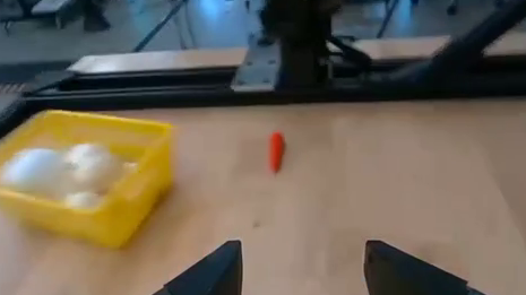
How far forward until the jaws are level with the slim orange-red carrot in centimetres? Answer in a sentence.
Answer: The gripper's remaining advance to be level with the slim orange-red carrot is 29.4 cm.
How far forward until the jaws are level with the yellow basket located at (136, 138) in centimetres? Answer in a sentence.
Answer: The gripper's remaining advance to be level with the yellow basket is 25.3 cm.
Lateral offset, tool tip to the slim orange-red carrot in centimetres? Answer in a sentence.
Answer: The off-center distance of the slim orange-red carrot from the gripper centerline is 0.8 cm to the left.
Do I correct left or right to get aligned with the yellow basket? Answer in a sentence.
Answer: Relative to my fingers, the yellow basket is on my left.
